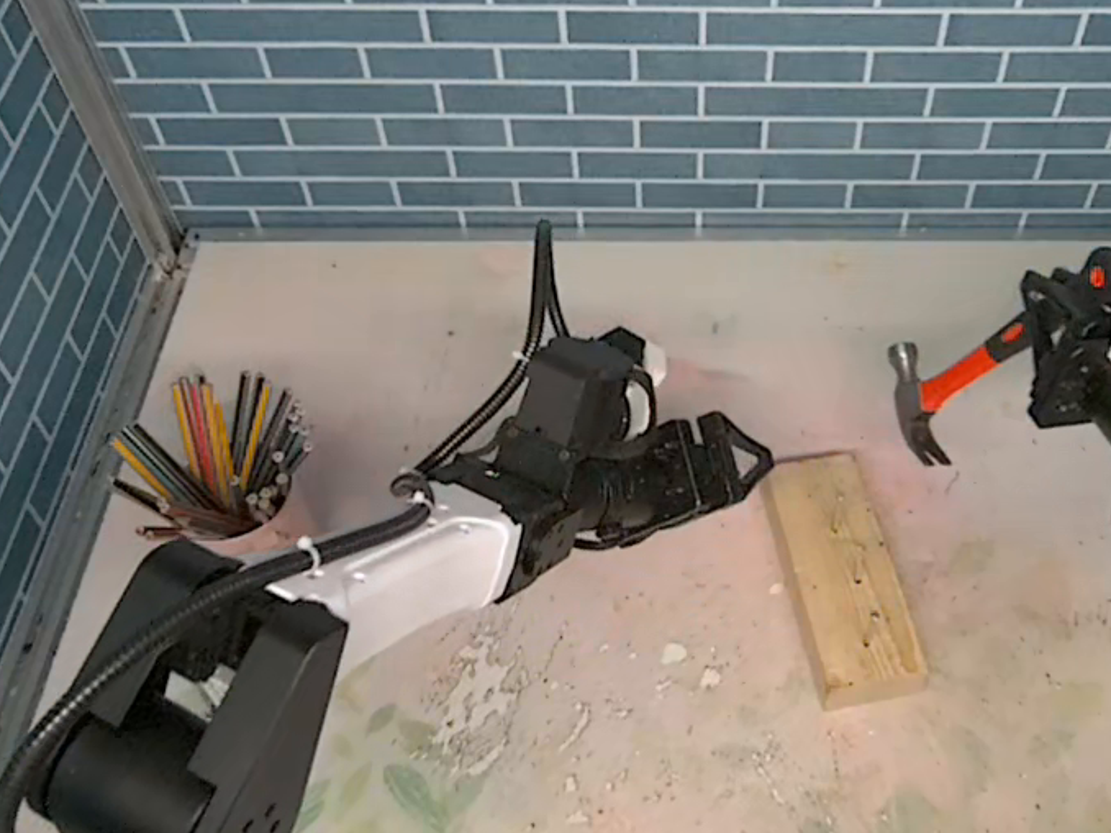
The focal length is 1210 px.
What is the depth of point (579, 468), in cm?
77.7
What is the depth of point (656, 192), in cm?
123.6
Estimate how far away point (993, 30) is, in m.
1.070
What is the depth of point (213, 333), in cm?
117.5
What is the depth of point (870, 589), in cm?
94.2
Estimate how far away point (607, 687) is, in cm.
92.7
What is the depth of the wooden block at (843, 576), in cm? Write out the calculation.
Edge pixels: (810, 456), (876, 697)
Physical size: about 20.5 cm
Size in the image = sqrt((876 - 810)^2 + (697 - 456)^2) = 250 px
Distance from the camera = focal length * physical size / size in the image = 1210 * 20.5 / 250 = 99.2 cm
